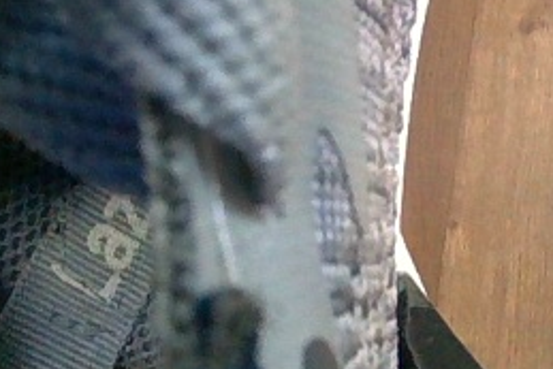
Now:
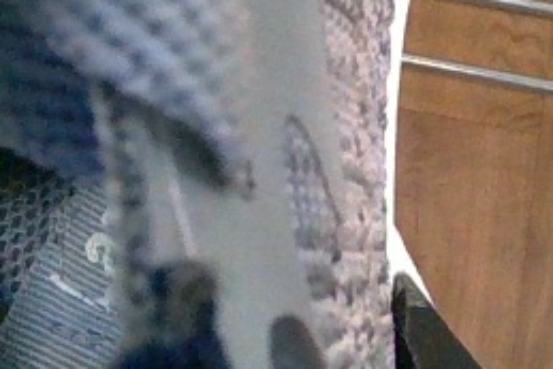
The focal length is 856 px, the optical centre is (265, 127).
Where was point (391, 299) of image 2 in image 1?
on the gripper
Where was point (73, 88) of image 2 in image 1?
moved
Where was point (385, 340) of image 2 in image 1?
on the gripper
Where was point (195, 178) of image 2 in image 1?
moved
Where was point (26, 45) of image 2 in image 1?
moved
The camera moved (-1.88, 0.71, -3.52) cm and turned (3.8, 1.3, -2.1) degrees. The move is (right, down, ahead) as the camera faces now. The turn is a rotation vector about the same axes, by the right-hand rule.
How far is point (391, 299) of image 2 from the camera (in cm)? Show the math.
Match in image 1: it moves with the camera, so can't triangulate
Estimated depth ≈ 9.1 cm
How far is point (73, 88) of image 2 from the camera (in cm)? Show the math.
Match in image 1: it moved, so can't triangulate
Estimated depth ≈ 6.2 cm
